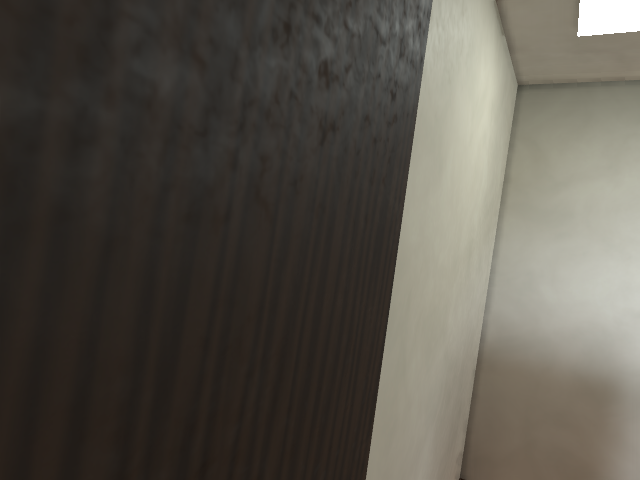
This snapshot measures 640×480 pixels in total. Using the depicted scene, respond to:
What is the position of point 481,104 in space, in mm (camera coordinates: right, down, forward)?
(710, -596, 1885)

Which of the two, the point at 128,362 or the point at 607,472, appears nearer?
the point at 128,362

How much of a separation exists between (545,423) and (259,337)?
2.650 metres

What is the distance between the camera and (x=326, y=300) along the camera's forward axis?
82.7cm

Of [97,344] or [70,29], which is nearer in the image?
[70,29]

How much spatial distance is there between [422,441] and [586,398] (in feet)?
4.536

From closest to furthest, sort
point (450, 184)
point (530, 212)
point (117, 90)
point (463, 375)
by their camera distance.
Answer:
point (117, 90) → point (450, 184) → point (463, 375) → point (530, 212)

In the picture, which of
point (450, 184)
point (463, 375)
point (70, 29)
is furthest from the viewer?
point (463, 375)

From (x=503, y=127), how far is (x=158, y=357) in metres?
2.495

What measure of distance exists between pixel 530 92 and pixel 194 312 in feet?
9.356

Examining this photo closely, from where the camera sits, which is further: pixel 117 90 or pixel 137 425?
pixel 137 425

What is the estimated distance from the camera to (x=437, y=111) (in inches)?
52.56

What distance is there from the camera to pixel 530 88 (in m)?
2.729

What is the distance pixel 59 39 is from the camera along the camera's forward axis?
353 mm

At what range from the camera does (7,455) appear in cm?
36.2

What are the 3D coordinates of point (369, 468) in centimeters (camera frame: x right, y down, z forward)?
(14.2, 65.4, 122.7)

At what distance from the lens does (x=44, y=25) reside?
0.342 metres

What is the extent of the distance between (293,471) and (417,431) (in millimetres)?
1013

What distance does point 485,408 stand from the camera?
110.17 inches

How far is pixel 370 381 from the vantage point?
1098 mm

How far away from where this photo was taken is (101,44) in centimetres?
38.4

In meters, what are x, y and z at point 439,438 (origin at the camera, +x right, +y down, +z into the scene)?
(0.578, 0.960, 2.073)

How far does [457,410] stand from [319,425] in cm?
183.0
